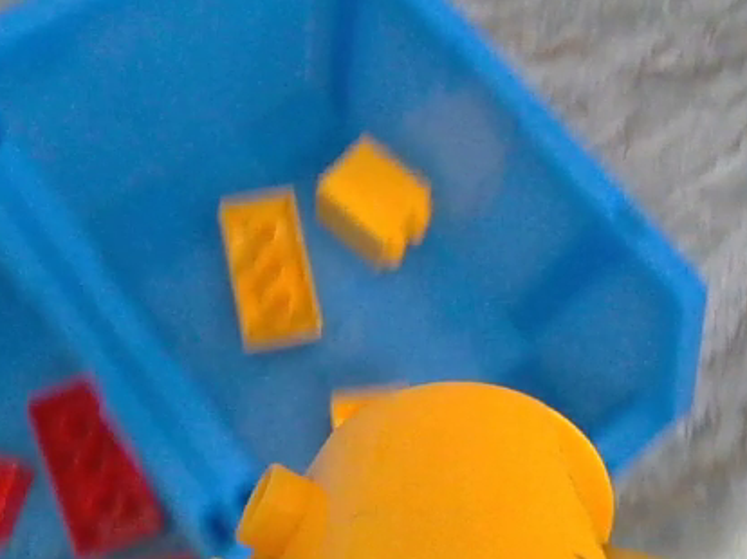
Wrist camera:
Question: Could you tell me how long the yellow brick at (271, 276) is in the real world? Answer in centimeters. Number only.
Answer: 6.7

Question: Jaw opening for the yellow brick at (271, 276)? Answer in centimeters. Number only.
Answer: 3.3

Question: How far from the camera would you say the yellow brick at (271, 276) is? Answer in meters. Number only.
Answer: 0.300

